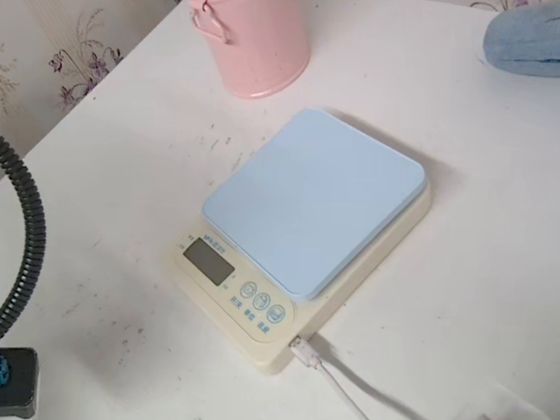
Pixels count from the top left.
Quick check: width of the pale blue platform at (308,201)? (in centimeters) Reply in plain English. Approximately 12.2cm.
